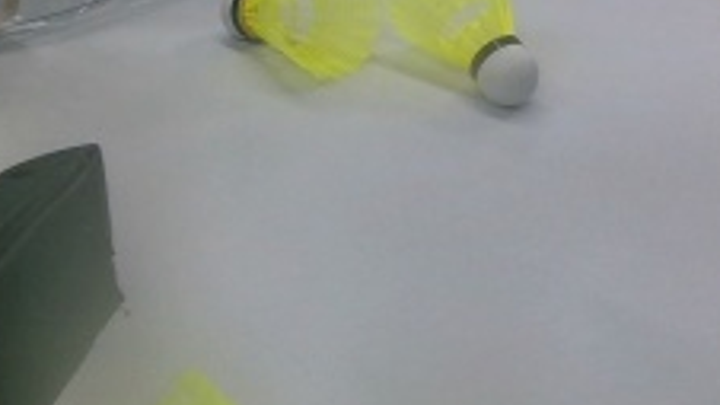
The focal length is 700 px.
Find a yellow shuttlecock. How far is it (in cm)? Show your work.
Position in the image: (450, 4)
Edge pixels: (409, 43), (512, 9)
Span in pixels = √((512 − 409)² + (43 − 9)²) = 108 px
Real span ≈ 5.1 cm
Depth = focal length × real span ÷ span in pixels = 700 × 5.1 ÷ 108 = 33.1 cm
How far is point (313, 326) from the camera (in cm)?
19.2
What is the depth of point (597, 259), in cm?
21.5
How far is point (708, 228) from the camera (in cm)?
22.8
